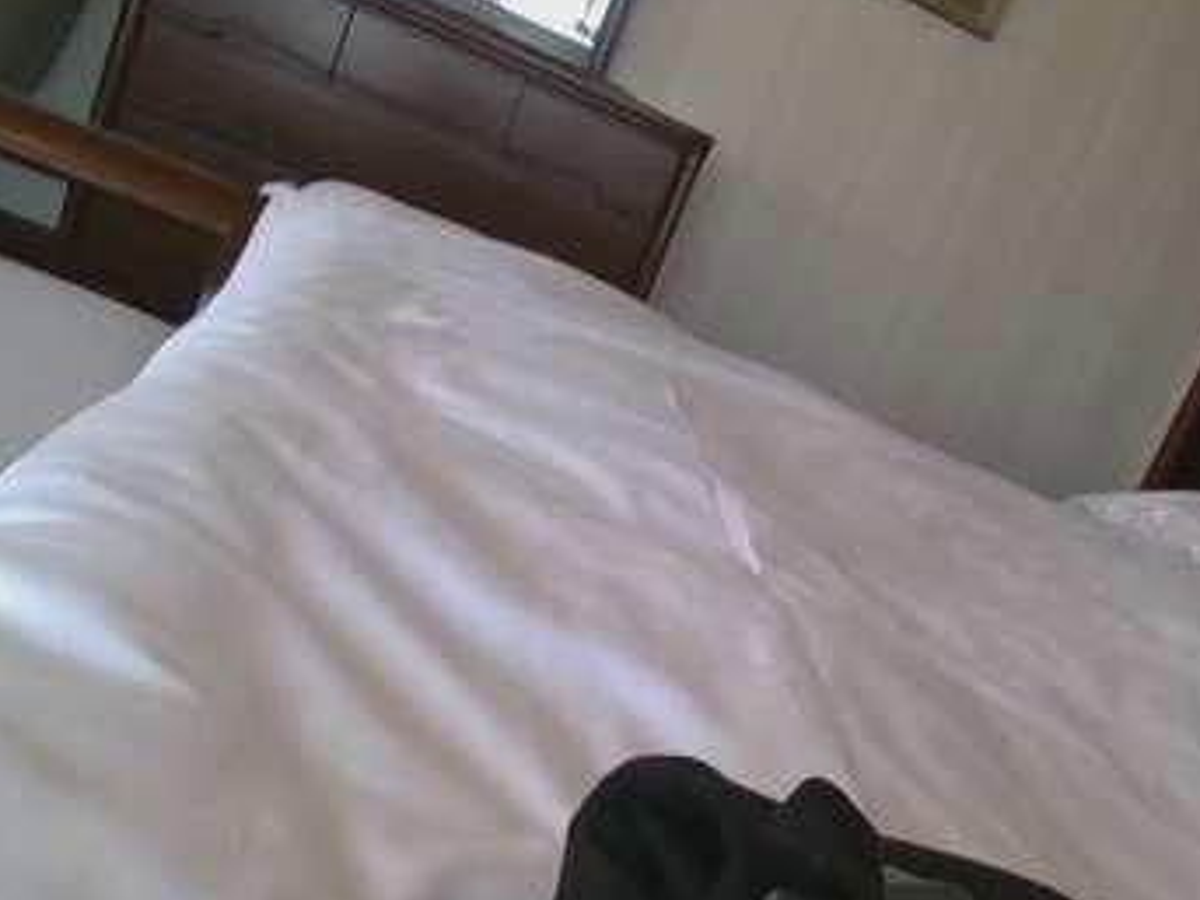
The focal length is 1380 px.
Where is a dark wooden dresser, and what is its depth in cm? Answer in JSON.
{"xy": [267, 64], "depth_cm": 269.0}
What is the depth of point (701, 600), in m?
0.573
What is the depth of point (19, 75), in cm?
277.3
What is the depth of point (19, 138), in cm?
134.6
